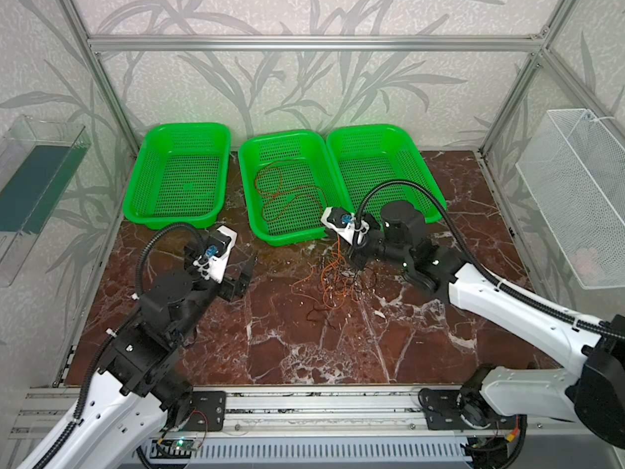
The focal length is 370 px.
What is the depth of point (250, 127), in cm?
121.3
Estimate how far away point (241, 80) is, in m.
1.078
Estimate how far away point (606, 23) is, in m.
0.808
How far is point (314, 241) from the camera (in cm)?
101.1
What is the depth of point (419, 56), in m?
1.029
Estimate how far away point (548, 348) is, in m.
0.470
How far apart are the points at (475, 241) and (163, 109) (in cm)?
100.6
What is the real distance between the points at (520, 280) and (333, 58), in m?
0.769
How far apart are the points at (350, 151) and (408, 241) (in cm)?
63.1
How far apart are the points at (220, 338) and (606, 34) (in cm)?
110.1
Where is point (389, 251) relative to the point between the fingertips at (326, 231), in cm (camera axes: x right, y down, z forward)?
10.2, 2.0, -12.6
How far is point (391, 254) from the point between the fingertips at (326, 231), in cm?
16.9
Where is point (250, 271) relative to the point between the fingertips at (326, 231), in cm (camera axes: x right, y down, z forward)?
-14.6, 5.3, -14.0
